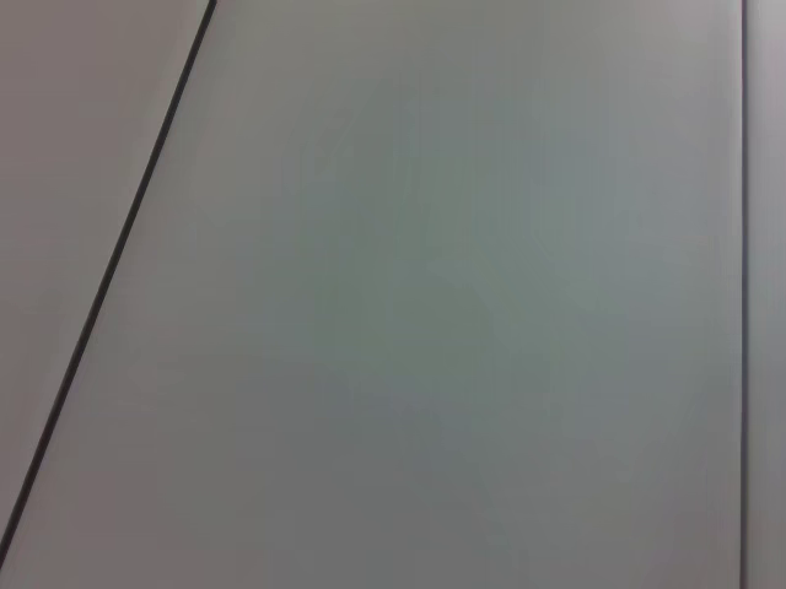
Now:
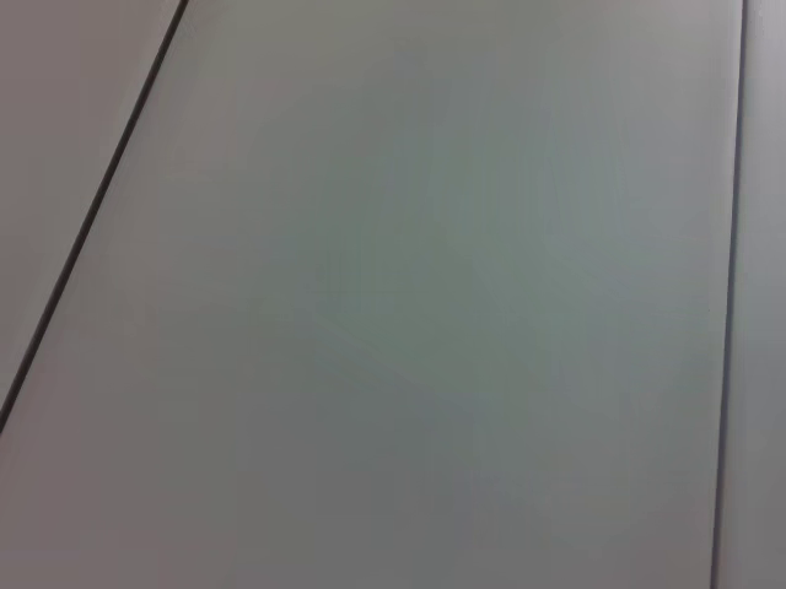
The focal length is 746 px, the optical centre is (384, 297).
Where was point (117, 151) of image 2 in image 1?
[134, 202]
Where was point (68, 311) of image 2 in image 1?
[92, 361]
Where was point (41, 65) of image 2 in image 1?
[57, 122]
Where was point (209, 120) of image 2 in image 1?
[222, 167]
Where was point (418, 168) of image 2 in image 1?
[428, 202]
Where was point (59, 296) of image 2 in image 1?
[83, 347]
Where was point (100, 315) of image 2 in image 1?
[123, 364]
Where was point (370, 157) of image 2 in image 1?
[380, 194]
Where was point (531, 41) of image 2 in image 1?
[533, 70]
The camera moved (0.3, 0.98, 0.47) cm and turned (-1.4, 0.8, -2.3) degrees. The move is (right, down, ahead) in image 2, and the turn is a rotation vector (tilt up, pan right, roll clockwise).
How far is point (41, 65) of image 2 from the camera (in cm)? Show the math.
In image 1: (57, 122)
Lens distortion: small
With the camera's turn undone = (57, 122) rotated by (1.4, -0.8, 2.3) degrees = (50, 88)
Shift in y = 88 − 65 = 23 px
Pixels from centre = 88 − 297 = -209 px
Depth = (focal length × move down − pixels from centre × move ahead) / shift = (746 × 0.98 − (-209) × 0.47) / 23 = (731.08 − (-98.23)) / 23 = 829.31 / 23 = 36.1 cm
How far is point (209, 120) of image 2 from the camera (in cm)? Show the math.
In image 1: (222, 167)
Lens distortion: small
With the camera's turn undone = (222, 167) rotated by (1.4, -0.8, 2.3) degrees = (216, 141)
Shift in y = 141 − 120 = 21 px
Pixels from centre = 141 − 297 = -156 px
Depth = (focal length × move down − pixels from centre × move ahead) / shift = (746 × 0.98 − (-156) × 0.47) / 21 = (731.08 − (-73.32)) / 21 = 804.4 / 21 = 38.3 cm
